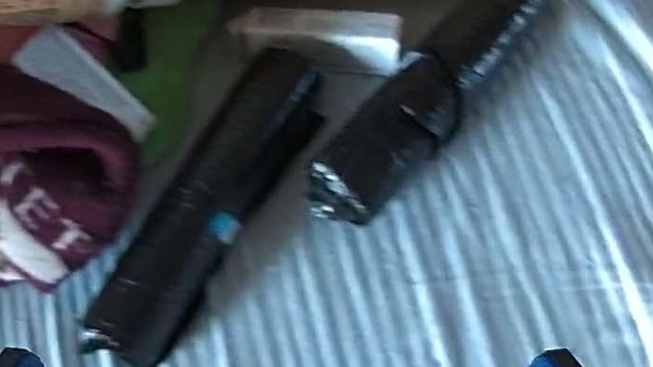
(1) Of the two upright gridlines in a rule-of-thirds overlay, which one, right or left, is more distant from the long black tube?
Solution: Right
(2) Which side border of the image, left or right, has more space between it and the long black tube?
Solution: Right
